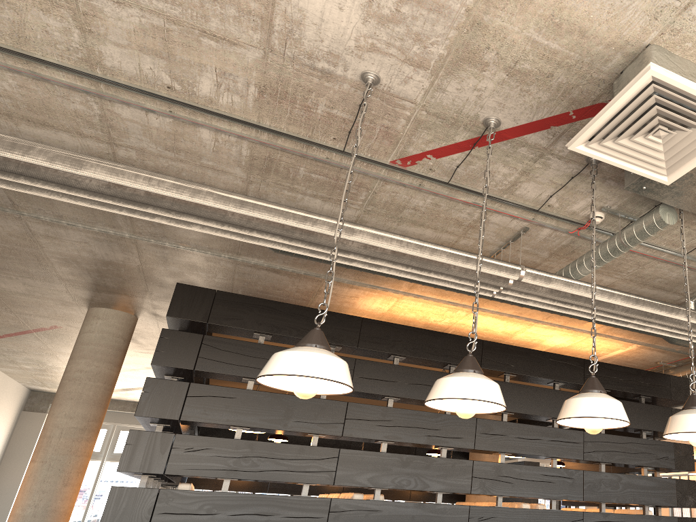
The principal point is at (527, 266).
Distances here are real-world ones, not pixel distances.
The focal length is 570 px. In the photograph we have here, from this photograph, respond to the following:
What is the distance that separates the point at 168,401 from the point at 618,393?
436 centimetres

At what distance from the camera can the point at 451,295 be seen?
5599 millimetres

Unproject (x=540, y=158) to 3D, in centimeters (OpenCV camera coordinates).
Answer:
(8, -65, 339)

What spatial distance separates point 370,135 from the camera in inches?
128

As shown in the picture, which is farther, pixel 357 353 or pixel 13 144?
pixel 357 353

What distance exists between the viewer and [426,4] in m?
2.40

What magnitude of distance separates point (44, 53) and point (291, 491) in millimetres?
8455

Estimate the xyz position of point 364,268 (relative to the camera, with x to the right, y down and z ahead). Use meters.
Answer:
(-1.23, 0.02, 4.29)

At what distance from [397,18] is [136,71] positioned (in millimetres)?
1460

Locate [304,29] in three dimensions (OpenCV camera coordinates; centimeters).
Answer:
(-101, -107, 256)

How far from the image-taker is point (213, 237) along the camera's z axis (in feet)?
15.1

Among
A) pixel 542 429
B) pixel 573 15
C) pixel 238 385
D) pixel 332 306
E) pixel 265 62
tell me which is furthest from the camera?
pixel 238 385

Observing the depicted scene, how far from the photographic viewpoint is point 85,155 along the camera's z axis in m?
3.02

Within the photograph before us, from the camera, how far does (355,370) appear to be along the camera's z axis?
198 inches

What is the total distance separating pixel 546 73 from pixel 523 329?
4126 millimetres

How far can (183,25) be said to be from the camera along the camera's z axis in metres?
2.57

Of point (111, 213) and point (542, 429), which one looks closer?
point (111, 213)

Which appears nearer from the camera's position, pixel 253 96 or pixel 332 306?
pixel 253 96

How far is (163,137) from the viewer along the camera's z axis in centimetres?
337

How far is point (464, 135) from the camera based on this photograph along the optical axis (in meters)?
3.22

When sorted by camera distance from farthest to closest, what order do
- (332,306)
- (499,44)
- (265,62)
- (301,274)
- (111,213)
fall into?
(332,306), (301,274), (111,213), (265,62), (499,44)

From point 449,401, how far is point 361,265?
1.79 m

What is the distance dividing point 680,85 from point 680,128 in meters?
0.28
